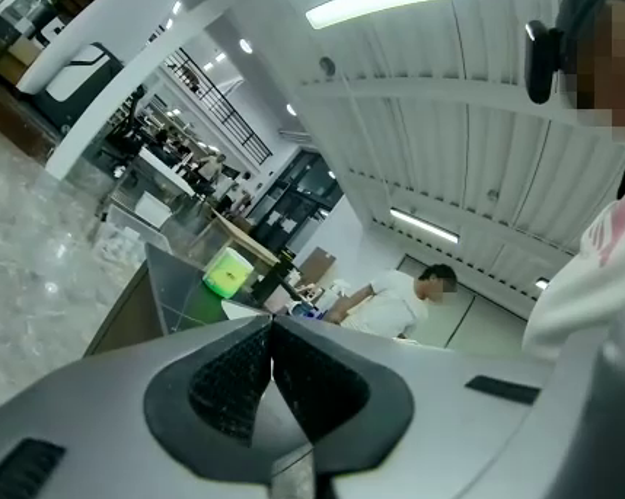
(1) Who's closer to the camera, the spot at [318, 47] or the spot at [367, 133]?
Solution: Should be the spot at [318, 47].
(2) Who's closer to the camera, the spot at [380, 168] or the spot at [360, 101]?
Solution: Should be the spot at [360, 101].
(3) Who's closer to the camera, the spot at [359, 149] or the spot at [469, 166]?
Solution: Should be the spot at [469, 166].
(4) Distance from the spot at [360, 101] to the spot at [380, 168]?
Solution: That's roughly 123 centimeters.
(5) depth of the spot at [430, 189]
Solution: 297 centimeters from the camera.
